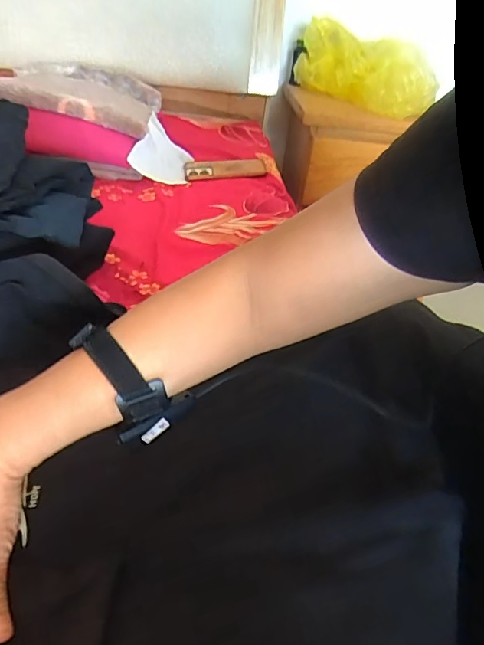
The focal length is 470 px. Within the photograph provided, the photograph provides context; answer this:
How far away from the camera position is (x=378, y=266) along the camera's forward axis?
11.57 inches

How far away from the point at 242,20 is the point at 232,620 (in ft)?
3.916

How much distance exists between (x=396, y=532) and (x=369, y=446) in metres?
0.079

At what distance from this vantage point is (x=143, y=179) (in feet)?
2.956

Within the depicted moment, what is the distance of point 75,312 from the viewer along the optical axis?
0.486 meters

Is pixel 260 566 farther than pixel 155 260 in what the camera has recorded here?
No

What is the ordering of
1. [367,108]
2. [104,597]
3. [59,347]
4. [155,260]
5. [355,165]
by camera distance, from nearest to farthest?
[104,597]
[59,347]
[155,260]
[367,108]
[355,165]

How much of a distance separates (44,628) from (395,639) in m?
0.217

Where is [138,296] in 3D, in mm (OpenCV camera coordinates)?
(-134, -34, 614)

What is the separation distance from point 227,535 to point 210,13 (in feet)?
3.683

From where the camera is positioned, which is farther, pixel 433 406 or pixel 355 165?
pixel 355 165

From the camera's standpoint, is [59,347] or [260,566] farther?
[59,347]

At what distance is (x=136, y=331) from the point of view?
0.342 metres

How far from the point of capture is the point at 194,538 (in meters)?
0.348

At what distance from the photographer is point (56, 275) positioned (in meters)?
0.470

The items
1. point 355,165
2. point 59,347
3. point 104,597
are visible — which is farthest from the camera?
point 355,165

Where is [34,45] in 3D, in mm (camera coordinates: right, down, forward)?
(-463, -619, 1053)

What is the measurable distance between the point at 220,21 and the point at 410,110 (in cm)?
48.0

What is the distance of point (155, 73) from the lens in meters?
1.097

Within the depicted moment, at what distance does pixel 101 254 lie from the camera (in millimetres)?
651

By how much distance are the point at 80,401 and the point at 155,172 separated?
67.3 centimetres

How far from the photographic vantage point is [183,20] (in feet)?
3.521

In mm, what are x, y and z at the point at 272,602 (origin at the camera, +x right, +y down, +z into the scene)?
(20, 185, 311)
